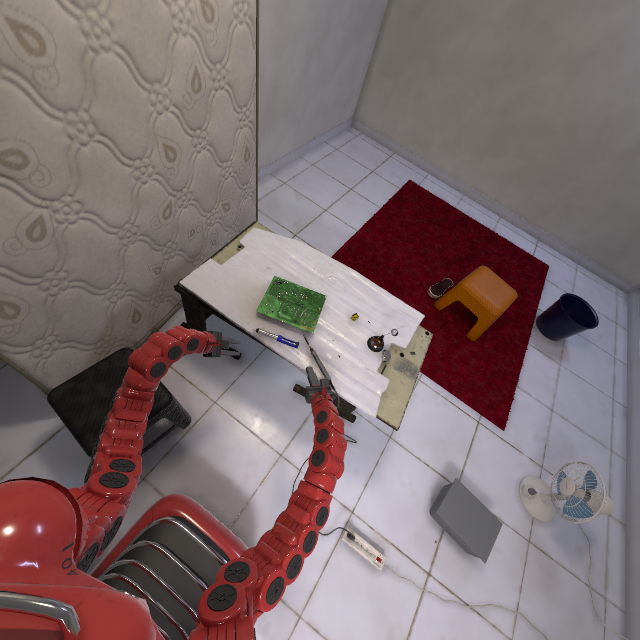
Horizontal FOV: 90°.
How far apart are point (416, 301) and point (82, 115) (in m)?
1.888

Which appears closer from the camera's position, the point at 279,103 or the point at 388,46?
the point at 279,103

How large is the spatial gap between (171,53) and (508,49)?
245.3 cm

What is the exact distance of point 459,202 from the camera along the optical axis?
9.729 ft

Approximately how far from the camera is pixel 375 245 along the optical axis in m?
2.354

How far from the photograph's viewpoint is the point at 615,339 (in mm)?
2463

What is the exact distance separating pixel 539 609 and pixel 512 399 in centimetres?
97.1

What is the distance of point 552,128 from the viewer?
7.891 ft

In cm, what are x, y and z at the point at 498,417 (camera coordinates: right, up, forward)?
(103.2, -56.4, 182.7)

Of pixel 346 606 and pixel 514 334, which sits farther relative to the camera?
pixel 514 334

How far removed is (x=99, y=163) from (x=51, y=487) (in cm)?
98.9

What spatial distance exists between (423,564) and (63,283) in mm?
1793

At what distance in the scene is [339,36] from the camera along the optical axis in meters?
2.211

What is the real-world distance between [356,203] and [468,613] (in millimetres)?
2534

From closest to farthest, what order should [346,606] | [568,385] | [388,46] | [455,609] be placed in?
1. [346,606]
2. [455,609]
3. [568,385]
4. [388,46]

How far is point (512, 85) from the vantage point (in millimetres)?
2374

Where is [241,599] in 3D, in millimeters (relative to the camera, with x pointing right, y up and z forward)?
(-140, -500, 565)

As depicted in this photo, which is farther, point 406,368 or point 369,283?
point 369,283

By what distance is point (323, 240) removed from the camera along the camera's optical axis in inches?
89.10

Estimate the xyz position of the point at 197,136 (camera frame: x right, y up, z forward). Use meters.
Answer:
(-0.501, 0.751, 1.293)

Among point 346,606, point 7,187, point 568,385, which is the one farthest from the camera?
point 568,385

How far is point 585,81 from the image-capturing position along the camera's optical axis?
2.161 metres

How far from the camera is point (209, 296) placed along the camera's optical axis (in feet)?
4.188
